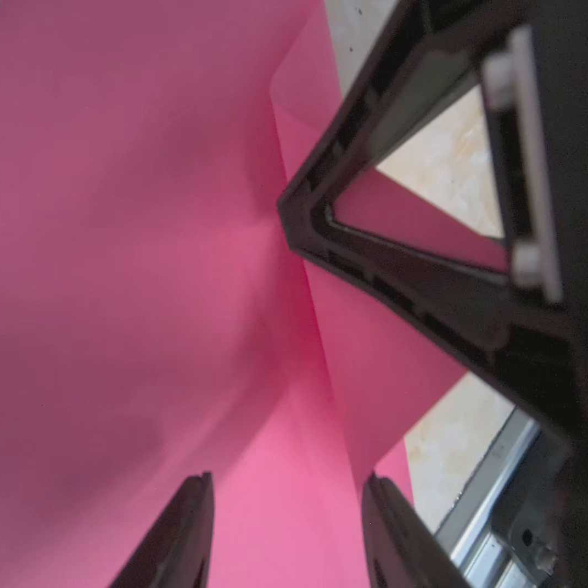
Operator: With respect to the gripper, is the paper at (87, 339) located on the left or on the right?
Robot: Left.
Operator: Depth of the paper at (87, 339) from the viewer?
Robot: 9.8 cm.
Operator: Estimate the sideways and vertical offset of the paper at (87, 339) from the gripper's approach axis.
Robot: 5.0 cm left and 2.9 cm up.
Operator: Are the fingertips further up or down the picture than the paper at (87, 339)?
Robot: Down.
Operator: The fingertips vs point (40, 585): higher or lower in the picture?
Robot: Higher.
